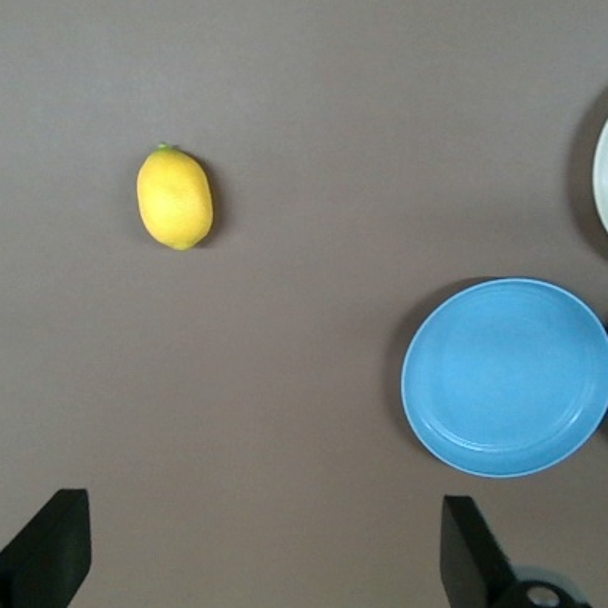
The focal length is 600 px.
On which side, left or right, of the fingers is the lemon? left
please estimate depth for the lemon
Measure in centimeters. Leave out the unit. 49.9
